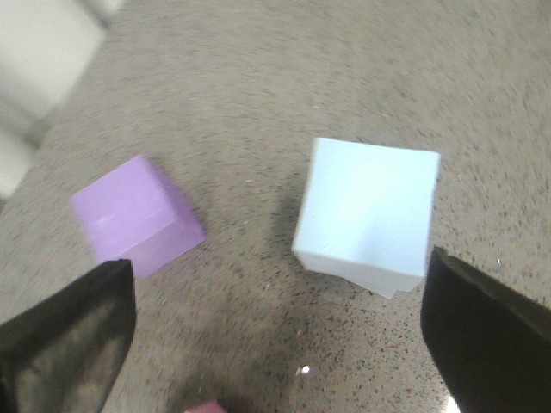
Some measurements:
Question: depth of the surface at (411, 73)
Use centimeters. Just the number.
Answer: 35.2

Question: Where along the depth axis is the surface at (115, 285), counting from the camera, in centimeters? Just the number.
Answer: 9.2

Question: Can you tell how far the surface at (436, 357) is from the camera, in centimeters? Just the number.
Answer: 9.9

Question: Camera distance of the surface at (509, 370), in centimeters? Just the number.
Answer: 7.5

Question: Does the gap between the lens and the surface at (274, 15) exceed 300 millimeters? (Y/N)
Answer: Y

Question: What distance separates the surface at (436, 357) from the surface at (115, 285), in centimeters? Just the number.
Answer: 7.5

